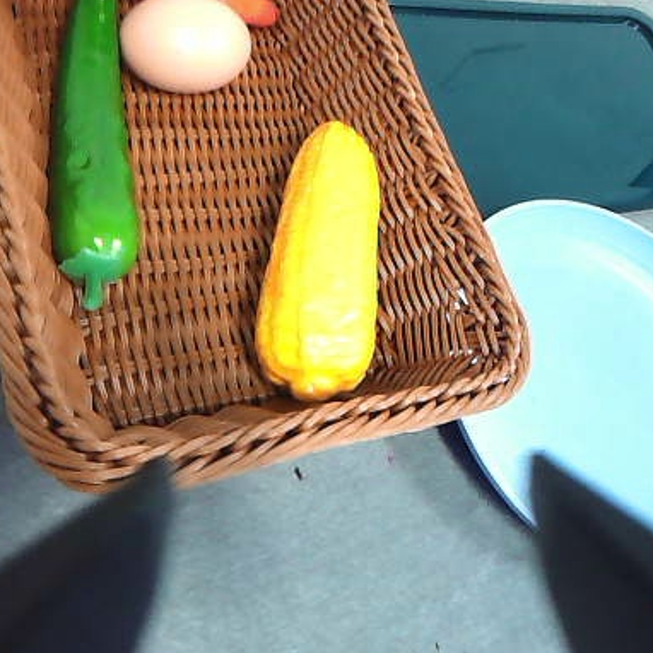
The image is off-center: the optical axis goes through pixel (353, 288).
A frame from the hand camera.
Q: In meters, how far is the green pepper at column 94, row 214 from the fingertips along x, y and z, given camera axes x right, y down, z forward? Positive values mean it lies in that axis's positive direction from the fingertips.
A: (-0.098, -0.057, 0.169)
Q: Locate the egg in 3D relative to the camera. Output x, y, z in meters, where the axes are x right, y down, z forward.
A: (-0.074, -0.110, 0.348)
